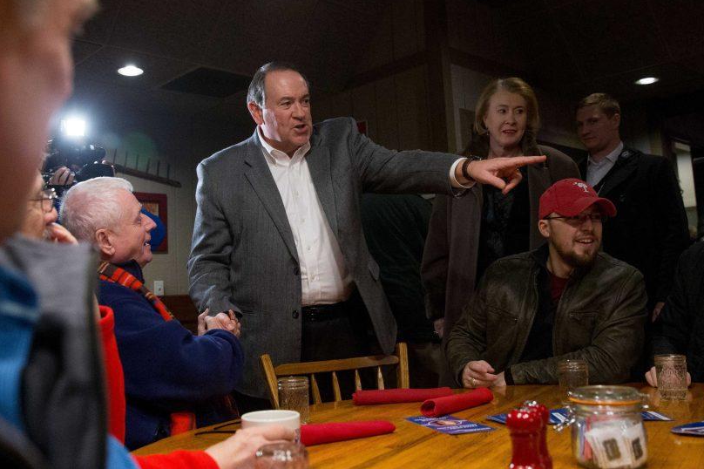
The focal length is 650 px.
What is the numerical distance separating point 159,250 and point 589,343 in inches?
172

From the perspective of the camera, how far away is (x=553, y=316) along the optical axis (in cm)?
247

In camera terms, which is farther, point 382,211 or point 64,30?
point 382,211

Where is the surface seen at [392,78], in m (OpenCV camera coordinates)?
(0.32, -1.23, 5.06)

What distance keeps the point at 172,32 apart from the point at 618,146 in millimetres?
3001

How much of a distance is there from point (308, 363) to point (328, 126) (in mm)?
1088

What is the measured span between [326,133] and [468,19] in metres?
2.74

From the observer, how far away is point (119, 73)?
487 centimetres

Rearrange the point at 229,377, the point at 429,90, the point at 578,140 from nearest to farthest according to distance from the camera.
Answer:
the point at 229,377 → the point at 429,90 → the point at 578,140

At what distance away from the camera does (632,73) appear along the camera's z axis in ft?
18.0

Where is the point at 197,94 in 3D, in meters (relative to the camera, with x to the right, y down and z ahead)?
(-1.35, -1.22, 5.55)

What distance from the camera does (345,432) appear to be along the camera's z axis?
145 centimetres

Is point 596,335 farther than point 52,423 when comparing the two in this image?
Yes

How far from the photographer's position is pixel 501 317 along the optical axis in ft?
8.27

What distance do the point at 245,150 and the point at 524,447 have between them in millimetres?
1925

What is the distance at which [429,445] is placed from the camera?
1.38 metres

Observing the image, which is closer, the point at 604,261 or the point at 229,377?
the point at 229,377

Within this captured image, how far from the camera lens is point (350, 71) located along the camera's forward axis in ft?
17.5

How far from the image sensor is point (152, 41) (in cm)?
446

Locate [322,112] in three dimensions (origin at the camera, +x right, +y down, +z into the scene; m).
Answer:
(-0.26, -1.07, 5.61)

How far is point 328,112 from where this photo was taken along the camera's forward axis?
558 cm

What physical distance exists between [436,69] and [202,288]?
2.96 metres

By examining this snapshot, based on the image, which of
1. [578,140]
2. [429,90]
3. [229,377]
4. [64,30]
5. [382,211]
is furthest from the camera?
[578,140]
